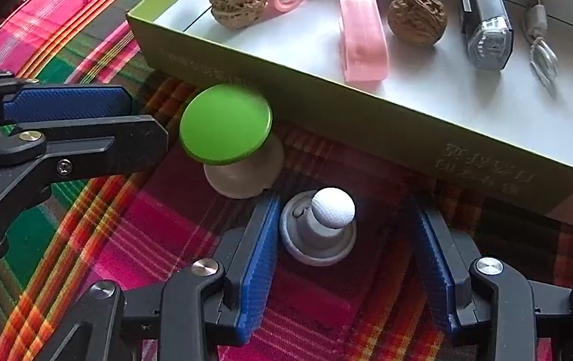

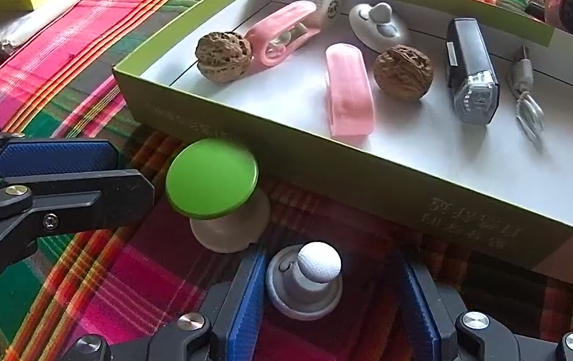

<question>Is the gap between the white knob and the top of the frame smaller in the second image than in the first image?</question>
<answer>No.</answer>
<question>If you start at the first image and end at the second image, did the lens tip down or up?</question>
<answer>Up.</answer>
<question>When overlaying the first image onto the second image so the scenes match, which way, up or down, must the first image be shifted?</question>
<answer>Down.</answer>
